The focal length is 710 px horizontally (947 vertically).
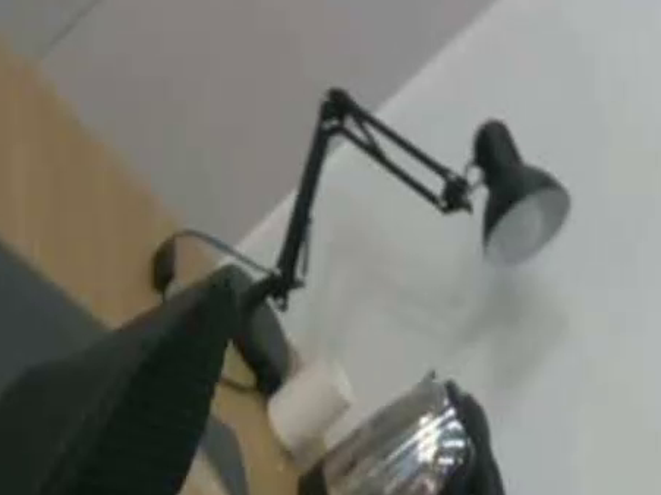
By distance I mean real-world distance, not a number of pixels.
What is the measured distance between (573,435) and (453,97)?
1.856 ft

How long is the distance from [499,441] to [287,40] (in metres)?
0.675

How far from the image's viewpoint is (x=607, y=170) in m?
1.034

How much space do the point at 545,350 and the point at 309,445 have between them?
0.348 metres

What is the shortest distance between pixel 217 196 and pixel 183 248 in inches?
17.21

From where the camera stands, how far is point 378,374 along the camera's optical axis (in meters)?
1.125

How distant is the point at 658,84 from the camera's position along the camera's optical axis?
1045 mm

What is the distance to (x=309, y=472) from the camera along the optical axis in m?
0.927

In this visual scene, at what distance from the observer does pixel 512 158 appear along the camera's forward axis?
86.5 cm

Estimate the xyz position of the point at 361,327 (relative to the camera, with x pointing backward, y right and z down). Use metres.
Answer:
(-1.187, 0.055, 0.099)

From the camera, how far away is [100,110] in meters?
1.344

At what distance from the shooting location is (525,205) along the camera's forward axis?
831 mm

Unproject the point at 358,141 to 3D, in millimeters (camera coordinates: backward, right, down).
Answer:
(-1032, 44, -114)

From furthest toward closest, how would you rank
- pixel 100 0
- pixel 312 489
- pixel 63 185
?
pixel 100 0 → pixel 312 489 → pixel 63 185

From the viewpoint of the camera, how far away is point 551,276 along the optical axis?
1.009 meters

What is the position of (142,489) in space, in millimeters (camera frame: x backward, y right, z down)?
(-96, -23, 23)

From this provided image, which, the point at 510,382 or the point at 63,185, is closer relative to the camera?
the point at 63,185

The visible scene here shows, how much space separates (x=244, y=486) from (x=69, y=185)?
29.9cm

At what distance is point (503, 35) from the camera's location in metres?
1.288

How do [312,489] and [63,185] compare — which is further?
[312,489]

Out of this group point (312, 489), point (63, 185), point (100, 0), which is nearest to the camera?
point (63, 185)

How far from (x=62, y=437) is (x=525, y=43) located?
125.6 cm

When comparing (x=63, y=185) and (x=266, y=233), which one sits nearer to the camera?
(x=63, y=185)
